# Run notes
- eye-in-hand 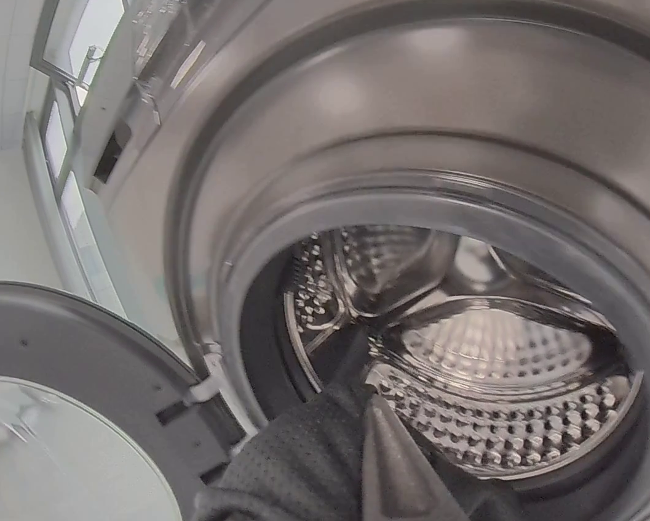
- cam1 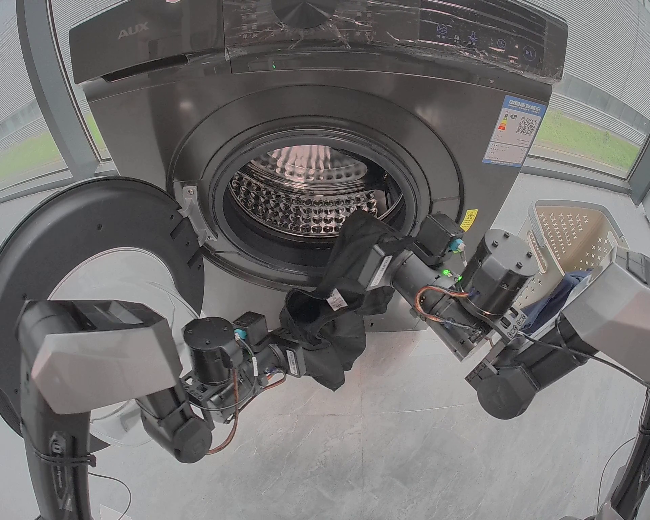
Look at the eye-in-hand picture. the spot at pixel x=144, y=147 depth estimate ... 22.3 centimeters
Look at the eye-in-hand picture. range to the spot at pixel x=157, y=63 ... 17.2 centimeters
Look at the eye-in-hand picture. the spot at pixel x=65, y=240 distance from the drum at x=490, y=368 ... 400.9 centimeters
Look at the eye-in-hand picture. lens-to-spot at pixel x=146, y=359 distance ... 26.7 centimeters
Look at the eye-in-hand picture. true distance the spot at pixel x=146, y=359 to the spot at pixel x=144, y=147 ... 18.4 centimeters
